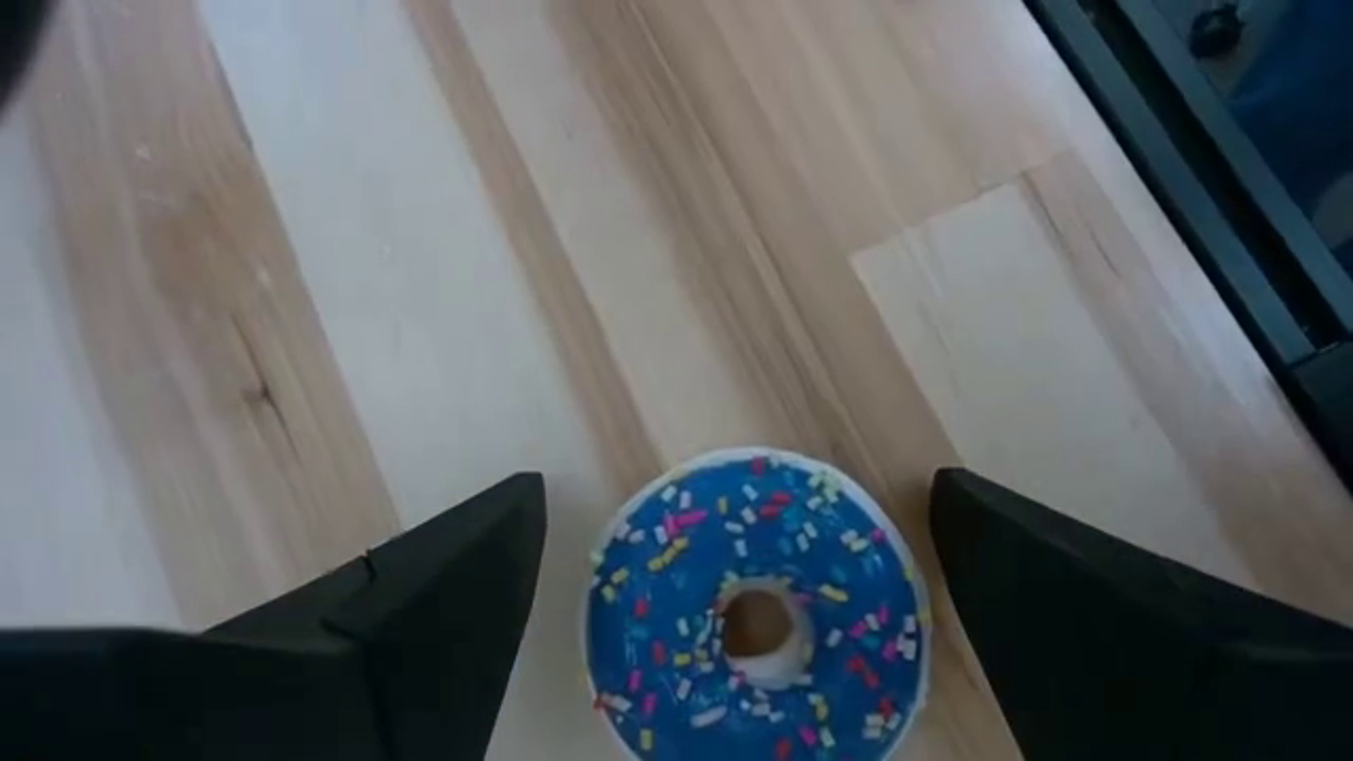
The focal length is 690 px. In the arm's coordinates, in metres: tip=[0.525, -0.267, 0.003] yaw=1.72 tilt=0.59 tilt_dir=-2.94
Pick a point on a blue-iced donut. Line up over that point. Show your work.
Blue-iced donut: pixel (751, 614)
Going straight down, the gripper lands at: (744, 508)
Offset right in the image ≈ -0.001 m
Offset up in the image ≈ -0.014 m
Image right, in the arm's axes = (cos(yaw), sin(yaw)) = (cos(1.72), sin(1.72)) = (-0.149, 0.989)
Image up, in the arm's axes = (-sin(yaw), cos(yaw)) = (-0.989, -0.149)
Move = offset right · image right + offset up · image up = -0.001 · (-0.149, 0.989) + (-0.014) · (-0.989, -0.149) = (0.014, 0.001) m
Target = tip + move = (0.525, -0.267) + (0.014, 0.001) = (0.539, -0.266) m
Distance to move = √(0.014² + 0.001²) = 0.014 m
Already lined up (within 0.02 m)? 0.014 < 0.02, so yes
